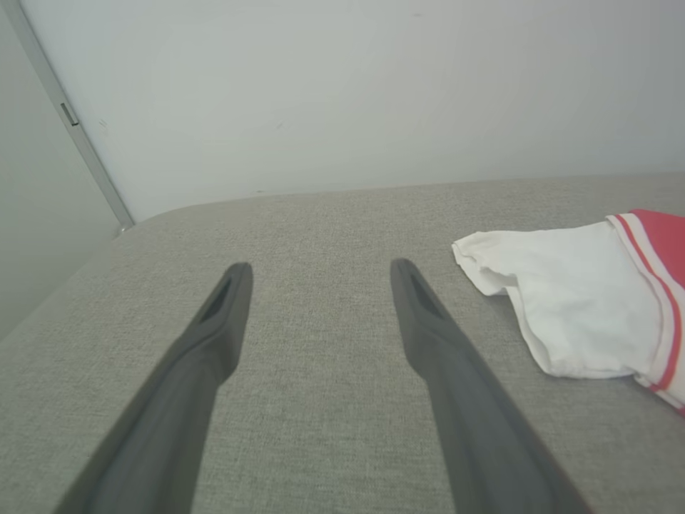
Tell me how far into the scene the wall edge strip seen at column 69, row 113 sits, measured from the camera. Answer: About 21.5 inches
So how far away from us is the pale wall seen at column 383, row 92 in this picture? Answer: About 19.5 inches
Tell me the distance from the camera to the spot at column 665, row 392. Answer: About 6.3 inches
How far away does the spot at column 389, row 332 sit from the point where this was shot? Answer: About 8.5 inches
